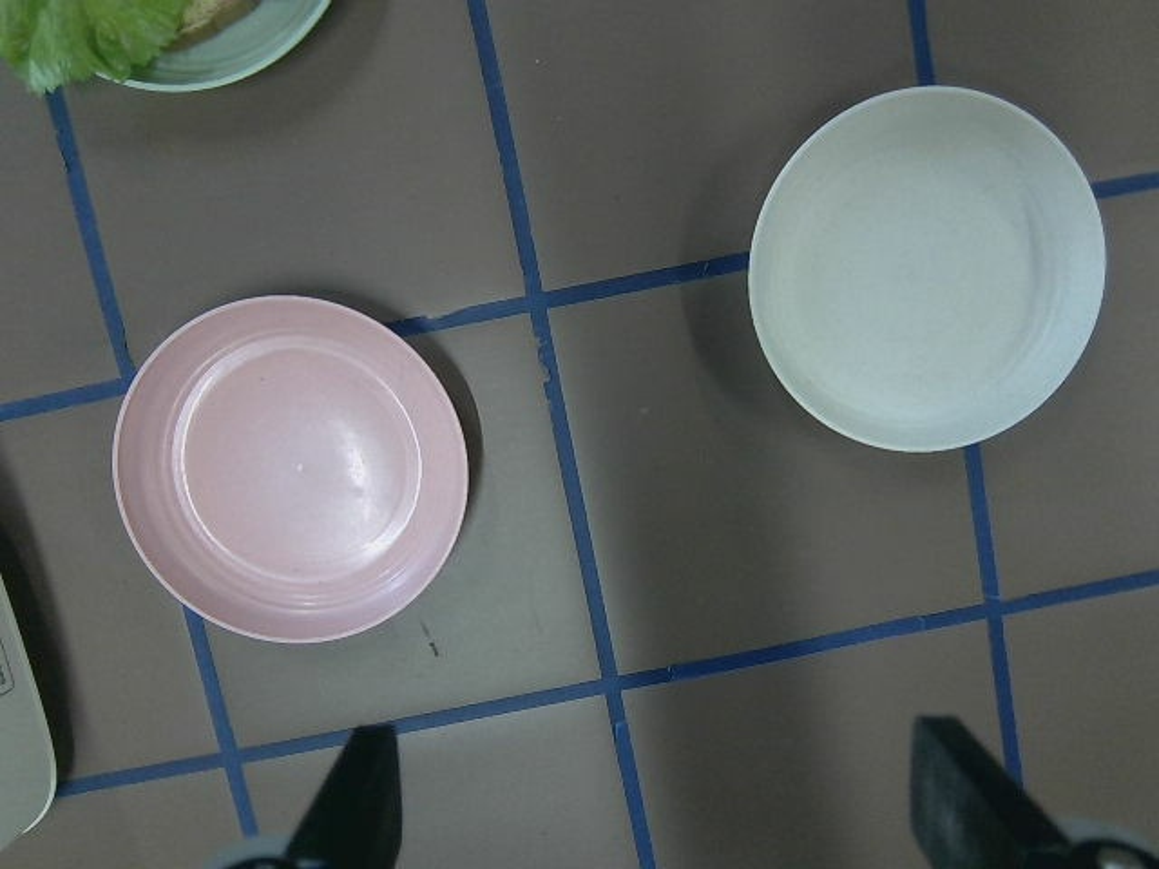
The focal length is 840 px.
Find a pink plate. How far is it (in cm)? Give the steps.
Position in the image: (292, 467)
Endpoints: (113, 469), (468, 469)
Size in the image = 468 - 113 = 355 px
Actual size ~ 20.4 cm
Distance from the camera = focal length * actual size / size in the image = 840 * 20.4 / 355 = 48.3 cm
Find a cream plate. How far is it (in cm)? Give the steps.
Position in the image: (928, 267)
Endpoints: (927, 85), (927, 451)
Size in the image = 451 - 85 = 366 px
Actual size ~ 20.1 cm
Distance from the camera = focal length * actual size / size in the image = 840 * 20.1 / 366 = 46.1 cm
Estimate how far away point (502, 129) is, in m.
0.481
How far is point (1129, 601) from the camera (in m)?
0.526
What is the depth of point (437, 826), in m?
0.539
